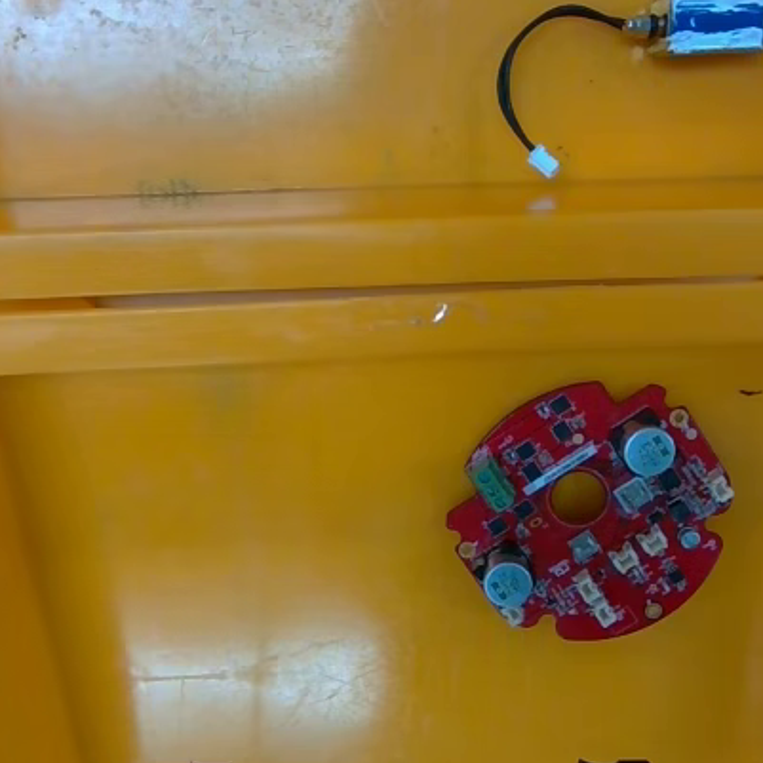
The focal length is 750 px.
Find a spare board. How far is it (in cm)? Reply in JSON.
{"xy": [590, 510], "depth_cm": 26.0}
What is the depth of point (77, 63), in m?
0.213
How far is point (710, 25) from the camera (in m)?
0.201
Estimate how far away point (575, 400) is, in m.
0.246
